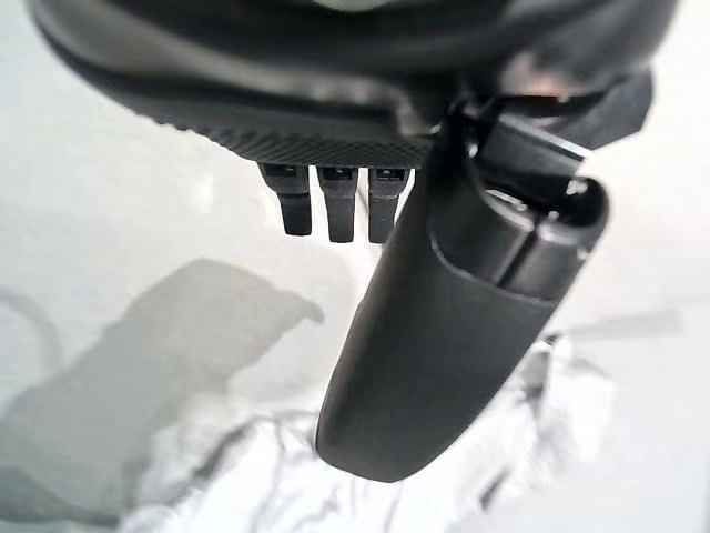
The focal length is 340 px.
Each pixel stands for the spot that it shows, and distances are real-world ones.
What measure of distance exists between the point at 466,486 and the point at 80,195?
45.2cm

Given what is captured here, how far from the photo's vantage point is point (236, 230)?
0.26 m

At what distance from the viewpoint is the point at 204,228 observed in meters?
0.24

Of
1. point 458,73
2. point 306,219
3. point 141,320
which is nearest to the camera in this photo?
point 458,73

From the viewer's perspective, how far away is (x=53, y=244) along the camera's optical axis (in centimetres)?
18.9

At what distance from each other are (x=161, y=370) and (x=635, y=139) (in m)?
0.36

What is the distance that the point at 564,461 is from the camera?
0.37 meters

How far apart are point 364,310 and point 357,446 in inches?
1.11

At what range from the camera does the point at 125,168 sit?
0.21 metres

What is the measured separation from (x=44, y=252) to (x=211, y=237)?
0.09m

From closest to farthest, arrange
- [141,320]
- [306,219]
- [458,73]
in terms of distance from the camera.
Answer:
1. [458,73]
2. [306,219]
3. [141,320]

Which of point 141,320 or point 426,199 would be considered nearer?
point 426,199

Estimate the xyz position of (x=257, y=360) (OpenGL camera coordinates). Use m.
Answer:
(-0.092, -0.066, -0.276)

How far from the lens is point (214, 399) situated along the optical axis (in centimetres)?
25.4

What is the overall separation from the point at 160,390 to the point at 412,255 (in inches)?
9.61

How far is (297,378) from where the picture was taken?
0.30m

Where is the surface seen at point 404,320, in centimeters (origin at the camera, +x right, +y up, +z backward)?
(0.6, -0.7, -5.4)

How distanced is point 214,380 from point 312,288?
4.29 inches

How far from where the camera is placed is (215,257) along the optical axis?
0.25 meters

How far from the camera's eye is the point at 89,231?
199mm

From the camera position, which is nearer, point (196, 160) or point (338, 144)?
point (338, 144)

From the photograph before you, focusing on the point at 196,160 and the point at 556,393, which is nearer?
the point at 196,160

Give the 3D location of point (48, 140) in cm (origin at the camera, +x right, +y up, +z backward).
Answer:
(-17.8, 7.7, -18.5)
